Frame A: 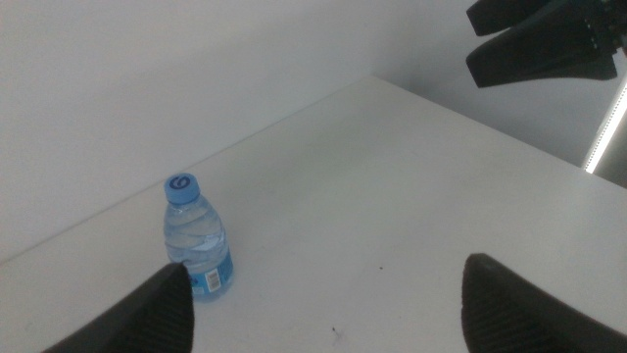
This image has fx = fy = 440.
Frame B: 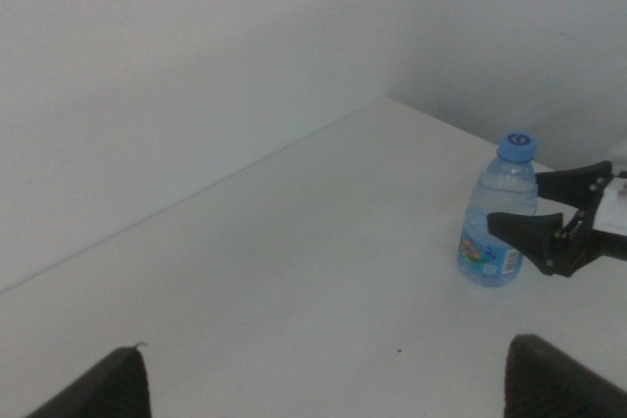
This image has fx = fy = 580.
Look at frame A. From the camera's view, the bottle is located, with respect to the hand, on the left.
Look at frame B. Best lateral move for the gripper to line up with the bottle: right.
